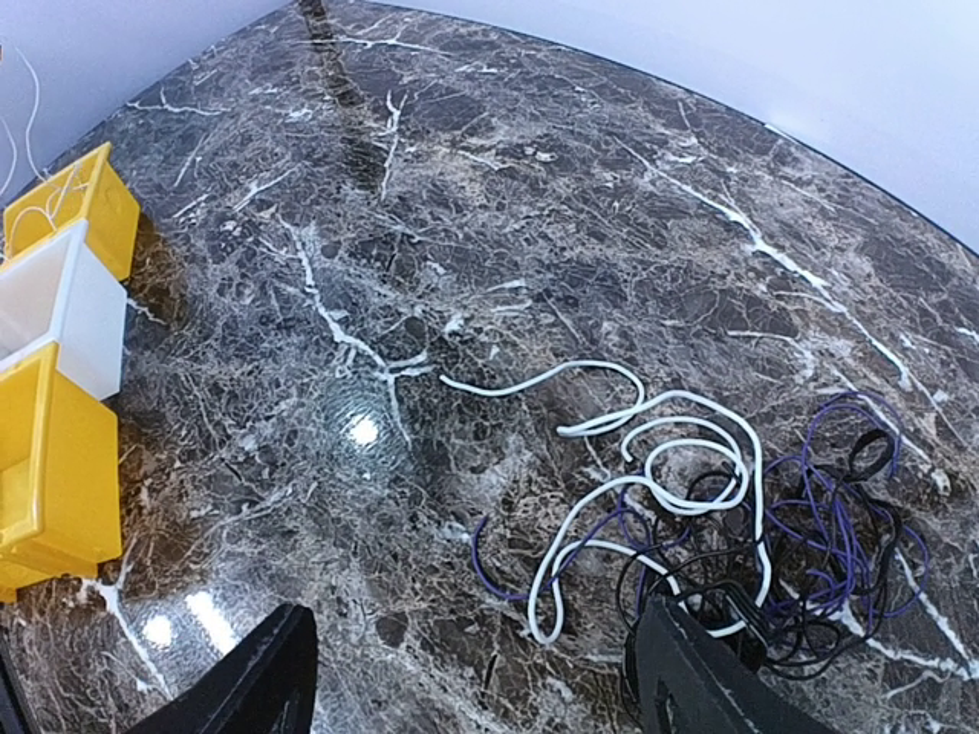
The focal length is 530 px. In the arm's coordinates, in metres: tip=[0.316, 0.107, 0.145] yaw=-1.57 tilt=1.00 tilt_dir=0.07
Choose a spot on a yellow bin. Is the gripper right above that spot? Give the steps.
Yellow bin: at (58, 444)
Going straight down, the gripper lands at: (509, 647)
Offset right in the picture ≈ -0.238 m
Offset up in the picture ≈ 0.076 m
Picture right, in the arm's axes = (cos(yaw), sin(yaw)) = (cos(-1.57), sin(-1.57)) = (0.001, -1.000)
Picture up, in the arm's axes = (-sin(yaw), cos(yaw)) = (1.000, 0.001)
Move = offset right · picture right + offset up · picture up = -0.238 · (0.001, -1.000) + 0.076 · (1.000, 0.001) = (0.076, 0.238) m
New position = tip + move = (0.316, 0.107) + (0.076, 0.238) = (0.392, 0.345) m
Length of the move = √(0.076² + 0.238²) = 0.250 m
Lined up (within 0.02 m)? 0.250 ≥ 0.02, so no
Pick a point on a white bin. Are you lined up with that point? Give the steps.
White bin: at (58, 294)
Going straight down, the gripper lands at: (509, 647)
Offset right in the picture ≈ -0.277 m
Offset up in the picture ≈ 0.172 m
Picture right, in the arm's axes = (cos(yaw), sin(yaw)) = (cos(-1.57), sin(-1.57)) = (0.001, -1.000)
Picture up, in the arm's axes = (-sin(yaw), cos(yaw)) = (1.000, 0.001)
Move = offset right · picture right + offset up · picture up = -0.277 · (0.001, -1.000) + 0.172 · (1.000, 0.001) = (0.172, 0.277) m
New position = tip + move = (0.316, 0.107) + (0.172, 0.277) = (0.488, 0.384) m
Length of the move = √(0.172² + 0.277²) = 0.326 m
Lined up (within 0.02 m)? 0.326 ≥ 0.02, so no
